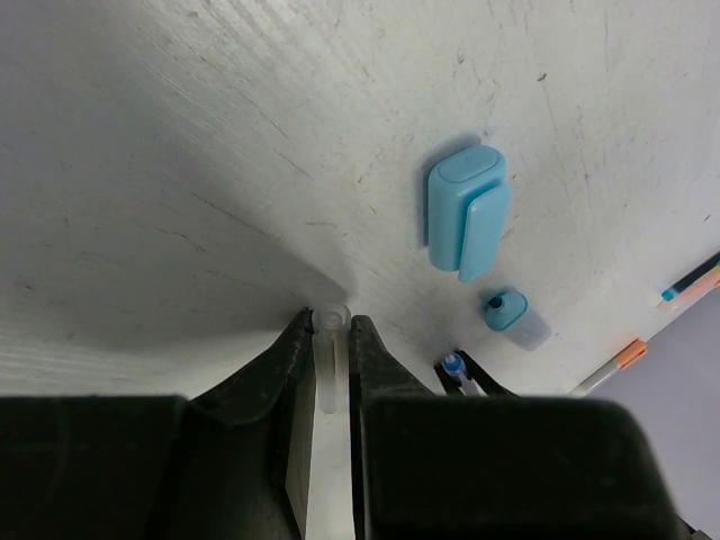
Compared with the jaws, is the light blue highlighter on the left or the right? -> Right.
